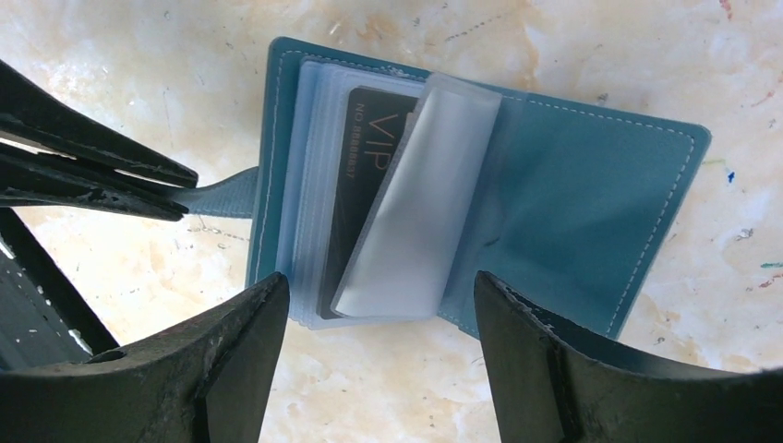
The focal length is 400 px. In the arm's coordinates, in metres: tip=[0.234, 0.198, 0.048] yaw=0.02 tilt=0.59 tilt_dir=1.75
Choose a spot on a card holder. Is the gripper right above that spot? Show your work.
Card holder: at (588, 170)
Going straight down, the gripper lands at: (381, 279)
Error right in the image ≈ 0.071 m
Error up in the image ≈ 0.041 m
Image right, in the arm's axes = (cos(yaw), sin(yaw)) = (cos(0.02), sin(0.02)) = (1.000, 0.020)
Image up, in the arm's axes = (-sin(yaw), cos(yaw)) = (-0.020, 1.000)
Move = error right * image right + error up * image up = 0.071 * (1.000, 0.020) + 0.041 * (-0.020, 1.000) = (0.070, 0.042) m
New position = tip + move = (0.234, 0.198) + (0.070, 0.042) = (0.304, 0.240) m
Length of the move = sqrt(0.070^2 + 0.042^2) = 0.082 m
Lined up (within 0.02 m)? 0.082 >= 0.02, so no
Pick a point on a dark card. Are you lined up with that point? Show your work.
Dark card: at (379, 108)
Going straight down, the gripper lands at: (381, 279)
Error right in the image ≈ -0.001 m
Error up in the image ≈ 0.061 m
Image right, in the arm's axes = (cos(yaw), sin(yaw)) = (cos(0.02), sin(0.02)) = (1.000, 0.020)
Image up, in the arm's axes = (-sin(yaw), cos(yaw)) = (-0.020, 1.000)
Move = error right * image right + error up * image up = -0.001 * (1.000, 0.020) + 0.061 * (-0.020, 1.000) = (-0.002, 0.061) m
New position = tip + move = (0.234, 0.198) + (-0.002, 0.061) = (0.232, 0.259) m
Length of the move = sqrt((-0.002)^2 + 0.061^2) = 0.061 m
Lined up (within 0.02 m)? 0.061 >= 0.02, so no
